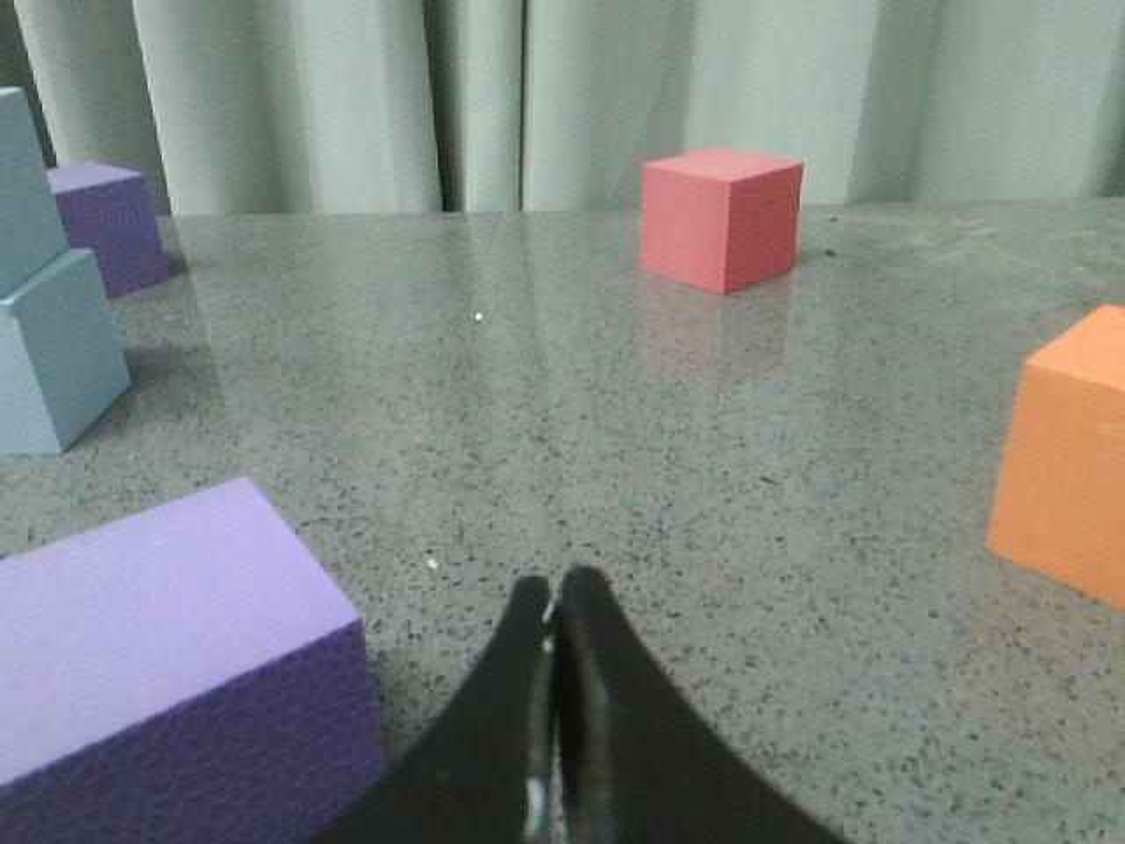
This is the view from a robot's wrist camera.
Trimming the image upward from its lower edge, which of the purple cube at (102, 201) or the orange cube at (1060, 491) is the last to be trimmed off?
the purple cube

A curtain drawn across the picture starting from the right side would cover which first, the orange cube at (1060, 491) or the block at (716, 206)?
the orange cube

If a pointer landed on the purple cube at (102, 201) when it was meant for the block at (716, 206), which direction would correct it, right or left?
right

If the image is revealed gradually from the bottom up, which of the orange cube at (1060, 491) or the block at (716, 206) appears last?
the block

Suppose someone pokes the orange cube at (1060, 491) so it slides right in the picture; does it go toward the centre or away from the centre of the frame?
away from the centre

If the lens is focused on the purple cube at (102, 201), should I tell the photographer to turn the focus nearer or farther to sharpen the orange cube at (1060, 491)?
nearer

